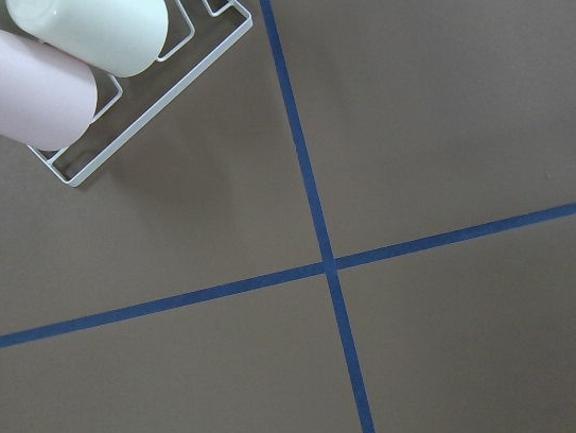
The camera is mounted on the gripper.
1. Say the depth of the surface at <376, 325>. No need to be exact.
0.41 metres
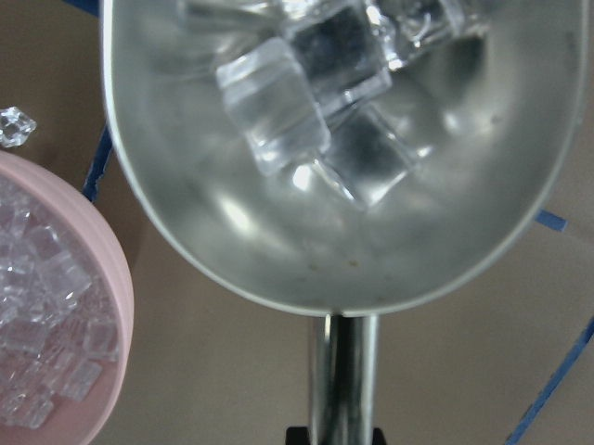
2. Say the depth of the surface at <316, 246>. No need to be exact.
0.13 metres
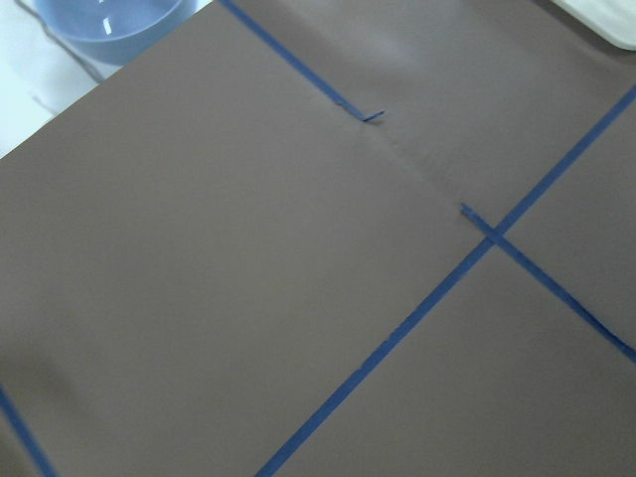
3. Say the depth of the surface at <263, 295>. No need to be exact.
0.41 metres
